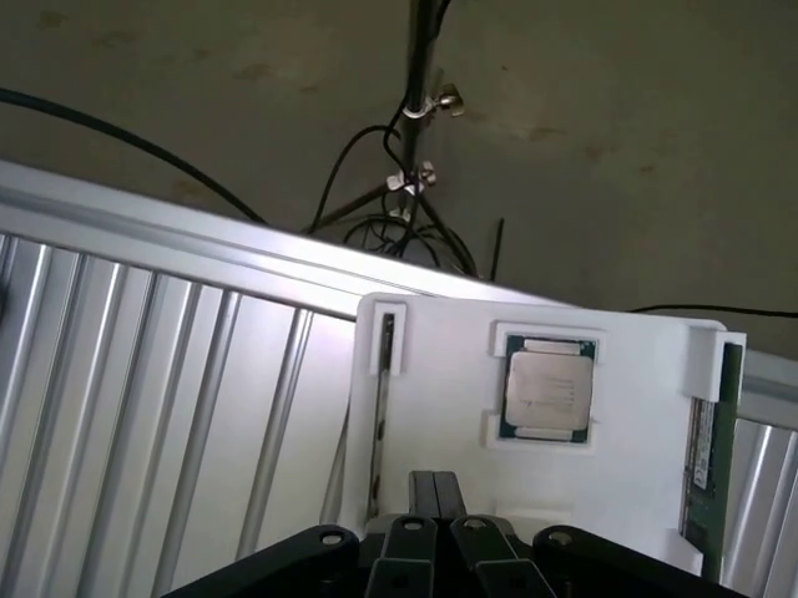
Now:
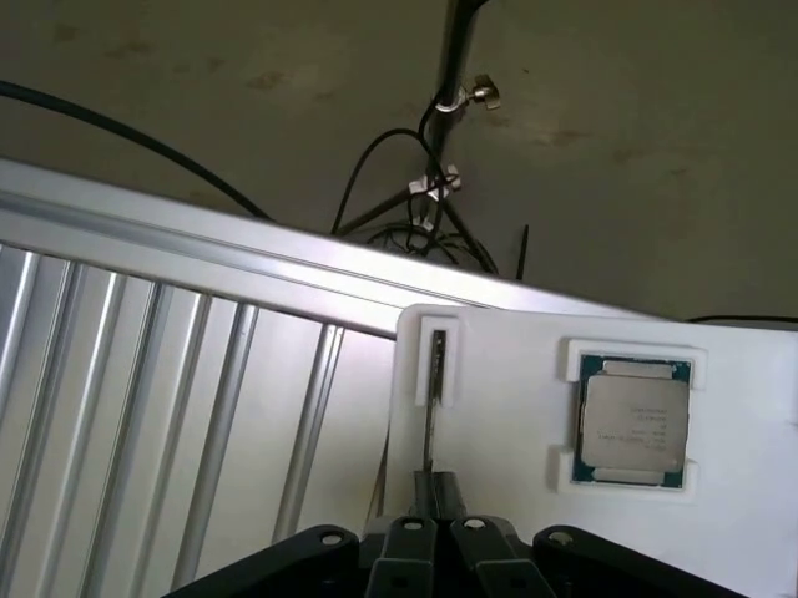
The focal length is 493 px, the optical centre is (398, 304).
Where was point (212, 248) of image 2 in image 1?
[202, 243]
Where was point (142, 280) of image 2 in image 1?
[141, 270]
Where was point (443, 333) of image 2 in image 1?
[392, 316]
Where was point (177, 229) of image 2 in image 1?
[172, 227]
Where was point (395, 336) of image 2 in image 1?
[356, 319]
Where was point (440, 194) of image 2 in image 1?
[416, 189]
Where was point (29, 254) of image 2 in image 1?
[43, 247]
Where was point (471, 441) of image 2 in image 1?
[418, 406]
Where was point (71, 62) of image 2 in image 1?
[56, 50]
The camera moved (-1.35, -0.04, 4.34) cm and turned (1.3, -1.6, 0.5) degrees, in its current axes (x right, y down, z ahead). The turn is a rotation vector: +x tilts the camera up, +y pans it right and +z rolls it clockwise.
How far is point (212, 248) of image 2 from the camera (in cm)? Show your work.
Match in image 1: (202, 243)
Lens distortion: small
Corrected for the turn = (202, 243) rotated by (-1.3, 1.6, -0.5) degrees = (218, 257)
Disparity in y = 257 - 248 = 9 px, too small to triangulate
Estimated depth: about 22.2 cm
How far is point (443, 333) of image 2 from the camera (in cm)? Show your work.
Match in image 1: (392, 316)
Lens distortion: small
Corrected for the turn = (392, 316) rotated by (-1.3, 1.6, -0.5) degrees = (406, 327)
Disparity in x = 406 - 443 = -37 px
Pixels from centre = 406 - 398 = 8 px
Depth = (focal length * move right - pixels from centre * move ahead) / disparity = (493 * (-1.35) - 8 * 4.34) / (-37) = (-665.55 - 34.72) / (-37) = -700.27 / (-37) = 18.9 cm
